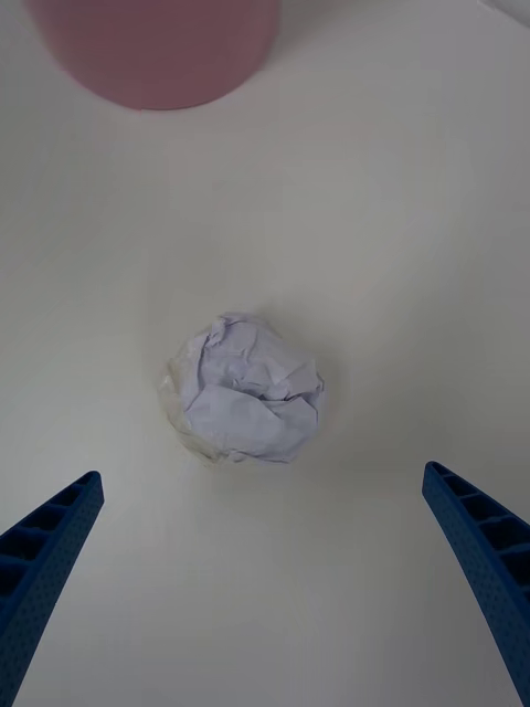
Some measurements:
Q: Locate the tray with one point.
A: I can't spot any tray.
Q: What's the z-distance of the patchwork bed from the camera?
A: No patchwork bed in view, so I can't say.
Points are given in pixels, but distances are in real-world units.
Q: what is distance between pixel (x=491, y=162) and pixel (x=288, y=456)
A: approx. 8.7 inches
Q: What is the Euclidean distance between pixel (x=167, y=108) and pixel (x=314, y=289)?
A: approx. 5.5 inches
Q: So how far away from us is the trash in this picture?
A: approx. 6.5 inches
